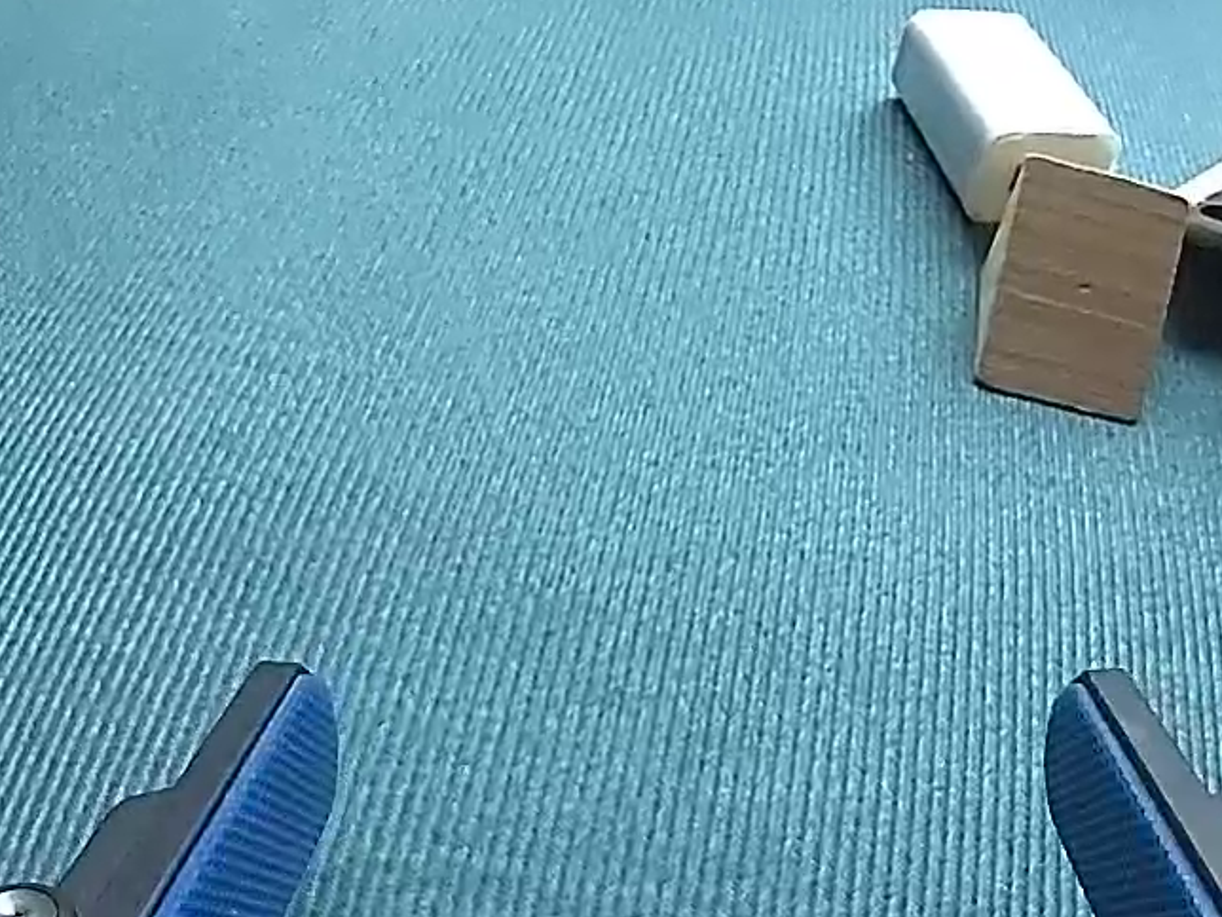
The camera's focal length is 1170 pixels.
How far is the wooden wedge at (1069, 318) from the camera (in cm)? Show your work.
Real size ≈ 3.9 cm
Endpoints: (1048, 404), (1106, 172)
Size in pixels = sqrt((1106 - 1048)^2 + (404 - 172)^2) = 239 px
Depth = focal length * real size / size in pixels = 1170 * 3.9 / 239 = 19.1 cm
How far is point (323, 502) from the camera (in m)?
0.156
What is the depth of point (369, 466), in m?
0.161
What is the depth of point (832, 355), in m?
0.185
